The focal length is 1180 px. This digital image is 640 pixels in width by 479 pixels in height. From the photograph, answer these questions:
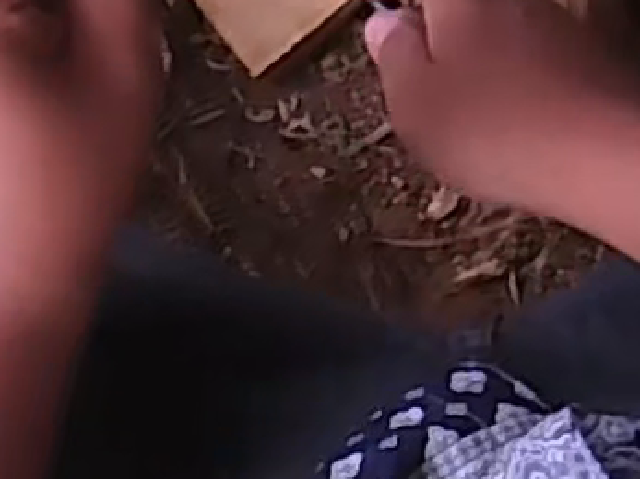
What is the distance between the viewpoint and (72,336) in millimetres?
332

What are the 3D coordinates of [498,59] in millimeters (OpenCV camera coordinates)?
(61, -62, 401)

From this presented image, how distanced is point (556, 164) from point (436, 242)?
0.584 ft

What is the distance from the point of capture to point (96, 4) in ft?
1.025

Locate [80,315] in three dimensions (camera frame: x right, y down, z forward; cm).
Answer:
(-6.7, 2.1, 33.2)

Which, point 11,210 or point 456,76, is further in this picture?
point 456,76

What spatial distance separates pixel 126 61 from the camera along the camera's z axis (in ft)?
1.032

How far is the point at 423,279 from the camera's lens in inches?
21.61

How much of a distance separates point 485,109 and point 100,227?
14.0cm

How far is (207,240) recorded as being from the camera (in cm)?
55.7

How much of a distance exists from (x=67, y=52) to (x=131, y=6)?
23 mm

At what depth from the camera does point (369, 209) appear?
55.2cm

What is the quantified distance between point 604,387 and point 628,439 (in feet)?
0.337

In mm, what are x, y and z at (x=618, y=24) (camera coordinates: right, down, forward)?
(132, -95, 518)

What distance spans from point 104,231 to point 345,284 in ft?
0.783

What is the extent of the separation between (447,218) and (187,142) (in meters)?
0.129

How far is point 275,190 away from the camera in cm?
55.7

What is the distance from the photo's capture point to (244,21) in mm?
542

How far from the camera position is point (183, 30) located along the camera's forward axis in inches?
22.12
